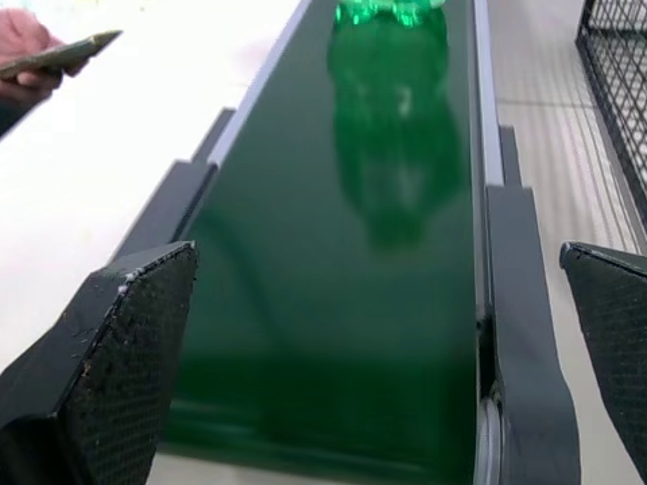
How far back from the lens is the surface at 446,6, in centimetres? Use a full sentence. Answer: The distance between the lens and the surface at 446,6 is 26.5 centimetres.
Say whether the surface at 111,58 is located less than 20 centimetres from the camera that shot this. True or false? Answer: false
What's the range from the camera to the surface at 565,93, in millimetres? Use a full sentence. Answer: The camera is separated from the surface at 565,93 by 332 millimetres.
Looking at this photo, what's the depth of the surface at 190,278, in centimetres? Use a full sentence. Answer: The surface at 190,278 is at a depth of 10.0 centimetres.
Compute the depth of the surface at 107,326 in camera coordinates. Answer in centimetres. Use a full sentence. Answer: Relative to the camera, the surface at 107,326 sits at a depth of 6.7 centimetres.
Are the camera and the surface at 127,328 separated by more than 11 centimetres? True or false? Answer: false
